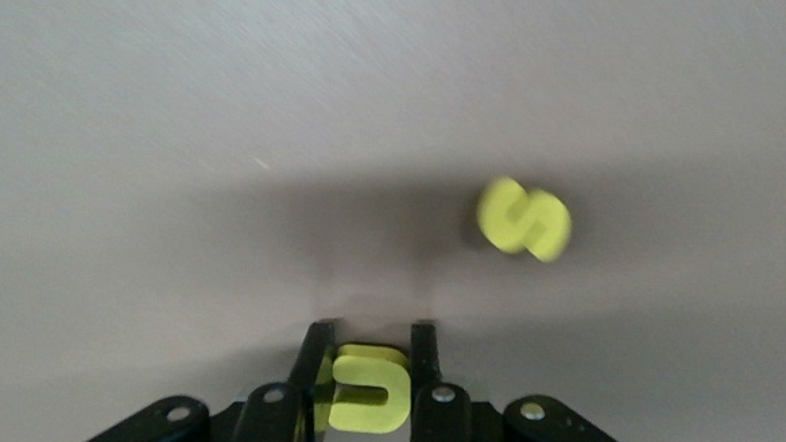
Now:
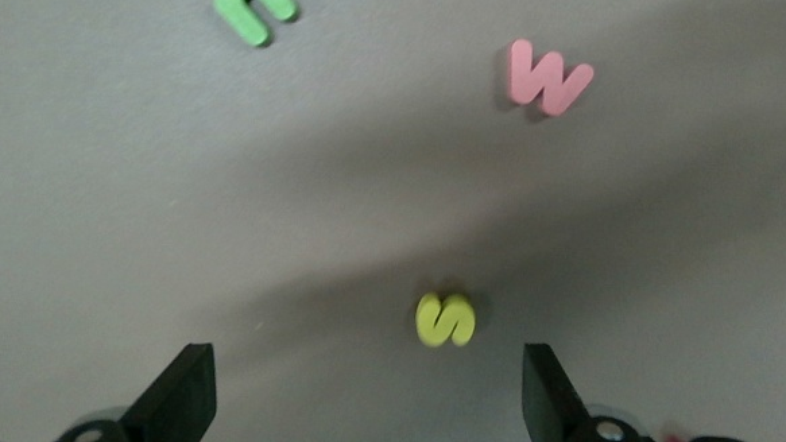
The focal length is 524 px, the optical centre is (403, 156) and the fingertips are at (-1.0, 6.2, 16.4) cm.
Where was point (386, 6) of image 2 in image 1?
out of view
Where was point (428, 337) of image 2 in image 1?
[494, 232]
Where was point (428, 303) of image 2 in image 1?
[503, 185]
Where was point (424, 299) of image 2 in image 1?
[497, 179]
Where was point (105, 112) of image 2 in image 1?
out of view
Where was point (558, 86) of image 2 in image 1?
out of view
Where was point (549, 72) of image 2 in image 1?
out of view
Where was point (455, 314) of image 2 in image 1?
[539, 212]
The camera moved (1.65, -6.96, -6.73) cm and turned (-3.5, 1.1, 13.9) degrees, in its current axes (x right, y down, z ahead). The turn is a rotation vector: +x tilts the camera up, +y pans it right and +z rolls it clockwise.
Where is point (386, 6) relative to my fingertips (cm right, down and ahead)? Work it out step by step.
Same point in image 1: out of view, so can't triangulate
Depth ≈ 20.6 cm
Right of the camera = (x − centre x) × depth ÷ focal length = (386 − 403) × 20.6 ÷ 524 = -0.7 cm
Down from the camera = (y − centre y) × depth ÷ focal length = (6 − 156) × 20.6 ÷ 524 = -5.9 cm
From the fingertips = (right, down, depth) − fingertips = (-0.7, -5.9, 20.6) − (-1.0, 6.2, 16.4) = (0.3, -12.1, 4.2) cm
Would the fingertips close on that exact spot? no
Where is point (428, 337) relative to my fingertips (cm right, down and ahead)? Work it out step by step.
Same point in image 1: (494, 232)
Lens distortion: small
Without the rotation = (494, 232) rotated by (3.5, -1.1, -13.9) degrees = (495, 177)
Parallax in y = 177 − 337 = -160 px
Pixels from centre = 177 − 156 = 21 px
Depth = (focal length × move down − pixels from centre × move ahead) ÷ parallax = (524 × (-6.96) − 21 × (-6.73)) ÷ (-160) = (-3647.04 − (-141.33)) ÷ (-160) = -3505.71 ÷ (-160) = 21.9 cm
Right of the camera = (x − centre x) × depth ÷ focal length = (428 − 403) × 21.9 ÷ 524 = 1.0 cm
Down from the camera = (y − centre y) × depth ÷ focal length = (337 − 156) × 21.9 ÷ 524 = 7.6 cm
From the fingertips = (right, down, depth) − fingertips = (1.0, 7.6, 21.9) − (-1.0, 6.2, 16.4) = (2.0, 1.4, 5.5) cm
Would the fingertips close on that exact spot? no
